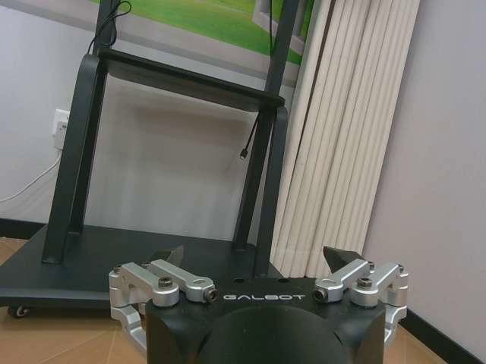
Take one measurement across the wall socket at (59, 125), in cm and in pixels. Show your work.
Actual size ≈ 12.0 cm
Opposite edges: (55, 147), (62, 110)
Apparent size = √((62 − 55)² + (147 − 110)²) = 38 px
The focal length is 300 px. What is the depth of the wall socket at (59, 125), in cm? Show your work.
Depth = focal length × actual size ÷ apparent size = 300 × 12.0 ÷ 38 = 94.7 cm
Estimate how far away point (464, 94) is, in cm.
85.5
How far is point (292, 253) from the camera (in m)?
1.028
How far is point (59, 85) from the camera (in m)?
0.917
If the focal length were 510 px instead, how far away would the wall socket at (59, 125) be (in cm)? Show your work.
Depth = focal length × actual size ÷ apparent size = 510 × 12.0 ÷ 38 = 161.1 cm
